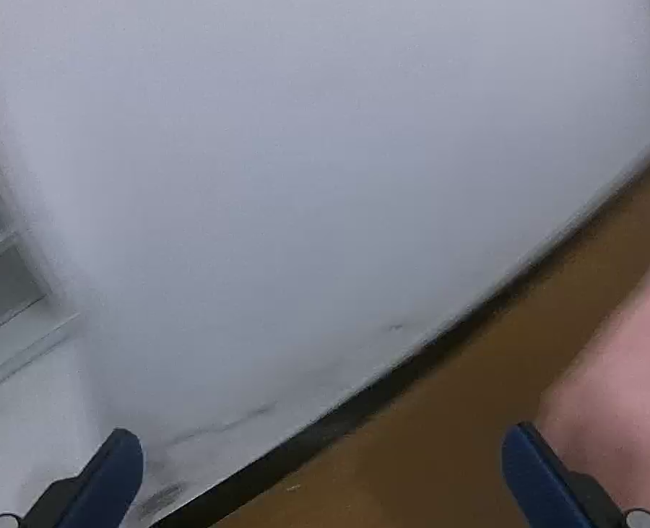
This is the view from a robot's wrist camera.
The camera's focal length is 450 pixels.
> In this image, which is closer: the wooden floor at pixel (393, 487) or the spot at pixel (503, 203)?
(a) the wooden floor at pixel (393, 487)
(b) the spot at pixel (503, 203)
(a) the wooden floor at pixel (393, 487)
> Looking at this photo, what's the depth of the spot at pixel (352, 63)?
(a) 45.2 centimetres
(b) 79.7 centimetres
(b) 79.7 centimetres
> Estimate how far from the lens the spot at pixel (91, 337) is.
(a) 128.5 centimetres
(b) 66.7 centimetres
(b) 66.7 centimetres
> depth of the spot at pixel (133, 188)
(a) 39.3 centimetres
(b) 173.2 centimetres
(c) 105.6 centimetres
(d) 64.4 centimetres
(d) 64.4 centimetres
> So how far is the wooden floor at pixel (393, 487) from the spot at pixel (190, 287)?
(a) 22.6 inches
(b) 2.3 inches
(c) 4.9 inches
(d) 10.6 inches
(a) 22.6 inches
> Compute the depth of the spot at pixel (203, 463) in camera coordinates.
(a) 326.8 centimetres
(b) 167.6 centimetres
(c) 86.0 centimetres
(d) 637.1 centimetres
(c) 86.0 centimetres
